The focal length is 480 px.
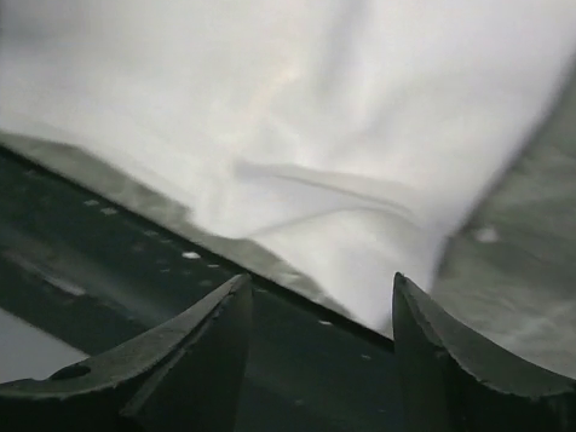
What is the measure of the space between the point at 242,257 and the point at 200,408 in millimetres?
152

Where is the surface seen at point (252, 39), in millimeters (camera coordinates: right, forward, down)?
(-14, 198, -72)

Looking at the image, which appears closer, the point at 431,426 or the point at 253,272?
the point at 431,426

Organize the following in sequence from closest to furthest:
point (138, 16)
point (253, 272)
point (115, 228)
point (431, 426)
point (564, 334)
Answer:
1. point (431, 426)
2. point (564, 334)
3. point (138, 16)
4. point (253, 272)
5. point (115, 228)

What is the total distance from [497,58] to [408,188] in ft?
0.20

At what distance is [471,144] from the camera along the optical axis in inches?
6.99

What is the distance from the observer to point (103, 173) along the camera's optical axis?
0.859ft

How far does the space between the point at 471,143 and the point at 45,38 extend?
0.670 feet

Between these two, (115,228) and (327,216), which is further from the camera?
(115,228)

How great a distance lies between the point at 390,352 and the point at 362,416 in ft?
0.16

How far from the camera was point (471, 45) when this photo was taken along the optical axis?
0.538 feet

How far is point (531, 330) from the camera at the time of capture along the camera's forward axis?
0.20 m

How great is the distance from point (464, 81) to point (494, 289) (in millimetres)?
90

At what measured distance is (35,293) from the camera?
0.32 meters

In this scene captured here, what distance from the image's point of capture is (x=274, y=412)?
10.99 inches

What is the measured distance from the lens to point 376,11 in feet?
0.56

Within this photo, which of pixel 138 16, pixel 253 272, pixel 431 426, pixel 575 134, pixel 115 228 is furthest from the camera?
pixel 115 228

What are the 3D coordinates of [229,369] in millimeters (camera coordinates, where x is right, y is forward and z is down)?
(-14, 120, 38)

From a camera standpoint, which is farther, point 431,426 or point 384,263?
point 384,263

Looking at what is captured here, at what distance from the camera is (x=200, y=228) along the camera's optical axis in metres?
0.25

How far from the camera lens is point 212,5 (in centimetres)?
19.9

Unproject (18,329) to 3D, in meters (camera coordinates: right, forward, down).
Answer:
(-0.188, 0.351, 0.080)

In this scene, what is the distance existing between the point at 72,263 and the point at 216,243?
3.97 inches
